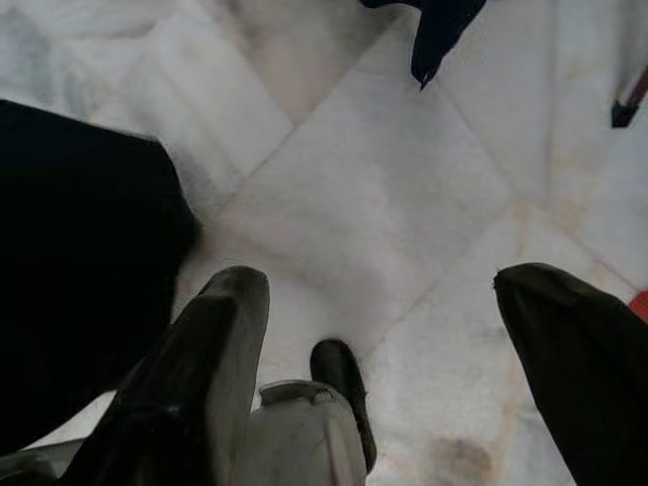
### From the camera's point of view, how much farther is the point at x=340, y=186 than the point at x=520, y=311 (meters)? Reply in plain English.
Roughly 0.533 m farther from the camera.

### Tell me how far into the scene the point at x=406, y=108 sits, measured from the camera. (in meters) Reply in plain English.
That's 0.617 m.

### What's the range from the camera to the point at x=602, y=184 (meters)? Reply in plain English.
0.593 m or so.

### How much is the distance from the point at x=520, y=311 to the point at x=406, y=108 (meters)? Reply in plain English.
Looks like 0.573 m.

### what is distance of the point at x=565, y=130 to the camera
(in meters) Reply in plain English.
I'd estimate 0.600 m.

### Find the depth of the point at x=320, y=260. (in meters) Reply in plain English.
Close to 0.618 m.

